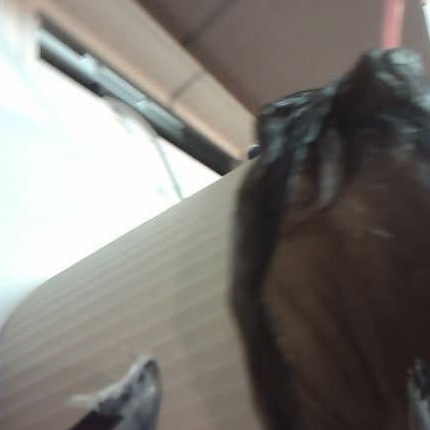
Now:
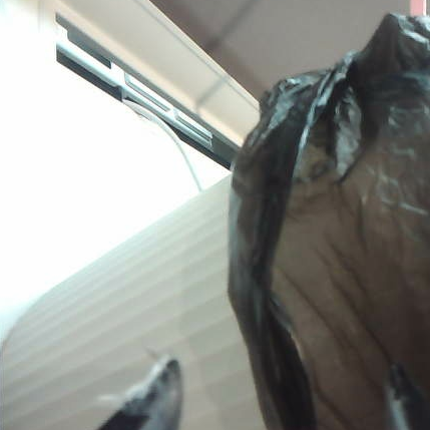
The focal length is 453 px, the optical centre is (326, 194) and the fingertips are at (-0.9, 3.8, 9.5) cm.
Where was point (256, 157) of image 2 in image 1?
[255, 190]
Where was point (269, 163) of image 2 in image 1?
[266, 196]
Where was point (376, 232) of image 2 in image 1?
[352, 253]
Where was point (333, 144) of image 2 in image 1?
[318, 175]
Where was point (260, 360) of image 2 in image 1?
[251, 359]
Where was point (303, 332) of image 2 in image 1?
[290, 332]
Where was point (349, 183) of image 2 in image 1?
[332, 212]
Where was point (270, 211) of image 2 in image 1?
[266, 238]
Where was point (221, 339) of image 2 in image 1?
[211, 337]
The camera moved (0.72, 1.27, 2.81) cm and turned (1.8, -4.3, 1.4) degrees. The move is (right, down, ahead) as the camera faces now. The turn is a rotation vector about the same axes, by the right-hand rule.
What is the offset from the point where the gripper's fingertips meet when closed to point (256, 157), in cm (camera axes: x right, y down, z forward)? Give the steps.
In image 1: (255, 190)
Lens distortion: small
Without the rotation = (255, 190) rotated by (-1.8, 4.3, -1.4) degrees = (290, 206)
Disparity in y = 206 - 157 = 49 px
Pixels from centre = 206 - 194 = 12 px
Depth = (focal length · move down - pixels from centre · move ahead) / disparity = (453 · 1.27 - 12 · 2.81) / 49 = (575.31 - 33.72) / 49 = 541.59 / 49 = 11.1 cm
Right of the camera = (x - centre x) · depth / focal length = (256 - 326) · 11.1 / 453 = -1.7 cm
Down from the camera = (y - centre y) · depth / focal length = (157 - 194) · 11.1 / 453 = -0.9 cm
Offset = (right, down, depth) - fingertips = (-1.7, -0.9, 11.1) - (-0.9, 3.8, 9.5) = (-0.8, -4.7, 1.6) cm
Between the fingers? no
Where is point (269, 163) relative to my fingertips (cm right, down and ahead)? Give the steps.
In image 1: (266, 196)
Lens distortion: small
Without the rotation = (266, 196) rotated by (-1.8, 4.3, -1.4) degrees = (301, 211)
Disparity in y = 211 - 163 = 48 px
Pixels from centre = 211 - 194 = 17 px
Depth = (focal length · move down - pixels from centre · move ahead) / disparity = (453 · 1.27 - 17 · 2.81) / 48 = (575.31 - 47.77) / 48 = 527.54 / 48 = 11.0 cm
Right of the camera = (x - centre x) · depth / focal length = (269 - 326) · 11.0 / 453 = -1.4 cm
Down from the camera = (y - centre y) · depth / focal length = (163 - 194) · 11.0 / 453 = -0.8 cm
Offset = (right, down, depth) - fingertips = (-1.4, -0.8, 11.0) - (-0.9, 3.8, 9.5) = (-0.5, -4.6, 1.5) cm
Between the fingers? no
